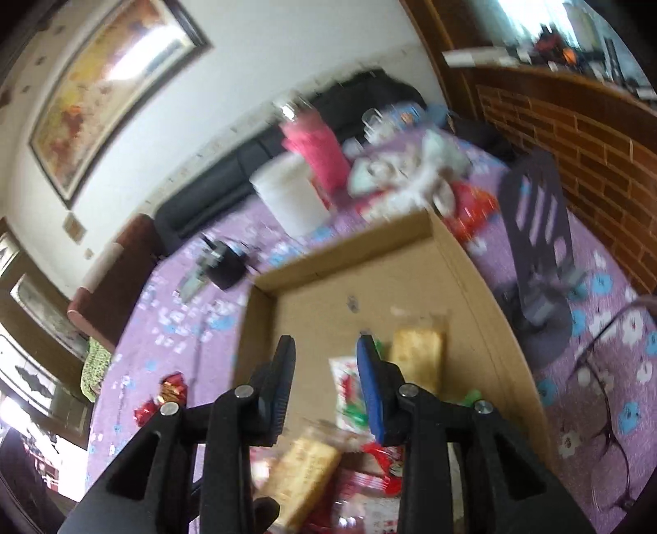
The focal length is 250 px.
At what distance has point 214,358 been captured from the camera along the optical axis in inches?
10.92

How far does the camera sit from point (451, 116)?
3.076 feet

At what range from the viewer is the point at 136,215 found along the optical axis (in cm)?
155.2

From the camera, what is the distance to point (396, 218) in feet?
0.74

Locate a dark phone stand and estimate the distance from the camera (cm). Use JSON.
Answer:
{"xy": [538, 230], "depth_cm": 9.4}

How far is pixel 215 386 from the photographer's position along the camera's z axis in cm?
24.6

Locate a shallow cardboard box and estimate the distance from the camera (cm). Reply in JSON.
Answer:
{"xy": [345, 251], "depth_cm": 24.9}

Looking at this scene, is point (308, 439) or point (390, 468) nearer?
point (390, 468)

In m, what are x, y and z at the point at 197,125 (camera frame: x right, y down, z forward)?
(-0.828, -0.966, 1.254)

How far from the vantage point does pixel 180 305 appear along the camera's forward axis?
432 millimetres

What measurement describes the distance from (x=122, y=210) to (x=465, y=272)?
2.30 metres

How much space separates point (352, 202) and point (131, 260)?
1.63 meters

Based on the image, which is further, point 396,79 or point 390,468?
point 396,79

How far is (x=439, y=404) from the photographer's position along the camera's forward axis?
68mm

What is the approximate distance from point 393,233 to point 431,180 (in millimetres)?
85

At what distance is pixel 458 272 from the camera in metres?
0.19

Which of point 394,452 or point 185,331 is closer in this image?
point 394,452

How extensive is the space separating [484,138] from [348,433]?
1.07 m

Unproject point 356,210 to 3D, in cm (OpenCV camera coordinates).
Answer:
(4.2, -9.3, 34.6)
